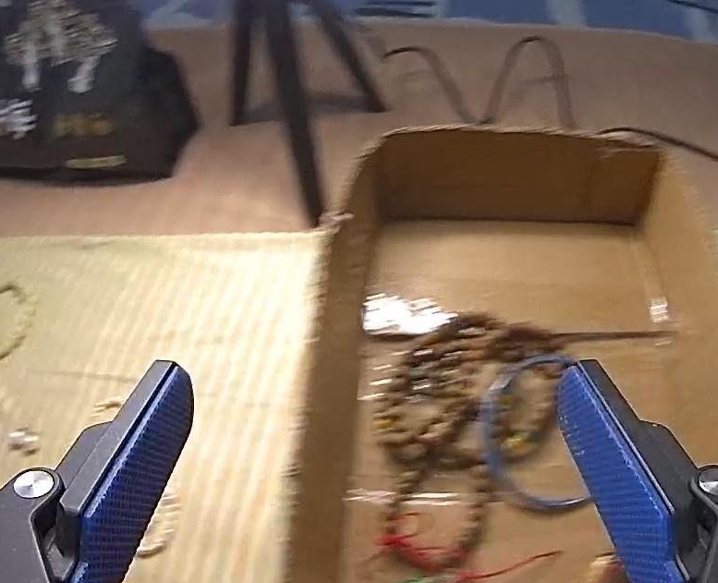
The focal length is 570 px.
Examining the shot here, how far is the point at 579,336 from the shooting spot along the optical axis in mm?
268

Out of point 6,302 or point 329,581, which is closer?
point 329,581

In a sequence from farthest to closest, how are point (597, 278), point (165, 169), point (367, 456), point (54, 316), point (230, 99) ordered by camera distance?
point (230, 99)
point (165, 169)
point (54, 316)
point (597, 278)
point (367, 456)

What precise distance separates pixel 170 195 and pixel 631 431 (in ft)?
1.126

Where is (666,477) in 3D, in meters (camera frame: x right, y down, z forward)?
(0.047, 0.030, 0.076)

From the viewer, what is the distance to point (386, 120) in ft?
1.302

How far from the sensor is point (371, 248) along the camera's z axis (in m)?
0.301

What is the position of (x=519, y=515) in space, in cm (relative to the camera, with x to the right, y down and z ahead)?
(6.7, 9.7, 22.3)

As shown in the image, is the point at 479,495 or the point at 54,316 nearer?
the point at 479,495

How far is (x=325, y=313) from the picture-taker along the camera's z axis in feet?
0.769

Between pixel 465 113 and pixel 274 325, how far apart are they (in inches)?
8.36

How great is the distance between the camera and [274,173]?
14.71 inches

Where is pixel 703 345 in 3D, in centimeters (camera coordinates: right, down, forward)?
(15.6, 2.9, 22.5)

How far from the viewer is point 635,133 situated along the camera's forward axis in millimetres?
361

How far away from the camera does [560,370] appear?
0.845 ft

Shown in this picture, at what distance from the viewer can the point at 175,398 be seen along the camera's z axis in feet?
0.350

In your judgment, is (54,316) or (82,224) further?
(82,224)

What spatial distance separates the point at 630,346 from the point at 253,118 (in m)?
0.308

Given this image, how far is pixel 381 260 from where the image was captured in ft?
1.001

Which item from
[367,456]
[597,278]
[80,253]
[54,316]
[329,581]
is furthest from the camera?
[80,253]

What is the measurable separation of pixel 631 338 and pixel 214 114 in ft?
1.109

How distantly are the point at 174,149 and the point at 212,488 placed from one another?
23.9cm

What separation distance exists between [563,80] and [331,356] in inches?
12.00
